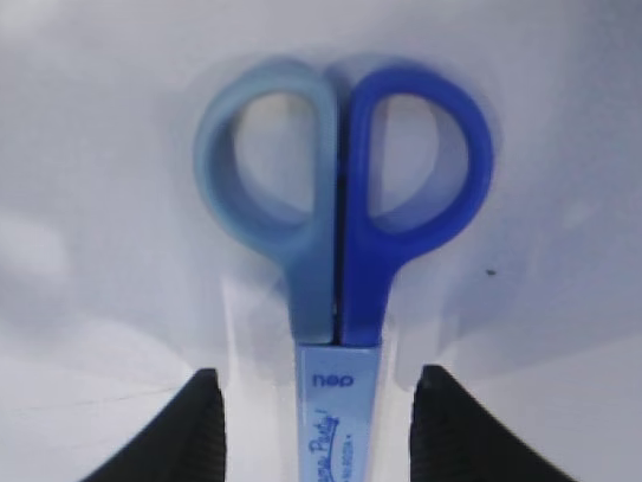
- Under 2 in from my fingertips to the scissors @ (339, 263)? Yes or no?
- Yes
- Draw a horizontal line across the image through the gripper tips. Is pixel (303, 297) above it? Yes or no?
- Yes
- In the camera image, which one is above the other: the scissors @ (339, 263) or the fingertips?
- The scissors @ (339, 263)
